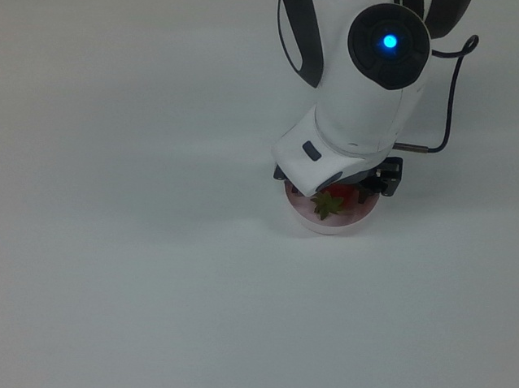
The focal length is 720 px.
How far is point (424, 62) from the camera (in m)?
0.591
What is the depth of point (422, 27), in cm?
59.4
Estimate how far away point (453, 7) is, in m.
0.664
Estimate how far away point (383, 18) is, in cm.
58.9
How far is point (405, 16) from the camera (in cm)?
59.2
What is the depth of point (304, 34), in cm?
64.3
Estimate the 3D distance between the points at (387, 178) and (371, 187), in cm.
3.5
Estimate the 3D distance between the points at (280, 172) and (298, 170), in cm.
14.0
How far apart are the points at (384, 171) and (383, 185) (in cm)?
4.7
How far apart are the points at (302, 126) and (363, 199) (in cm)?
21.2
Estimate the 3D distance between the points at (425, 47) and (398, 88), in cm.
4.1
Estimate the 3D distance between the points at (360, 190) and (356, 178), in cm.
7.6
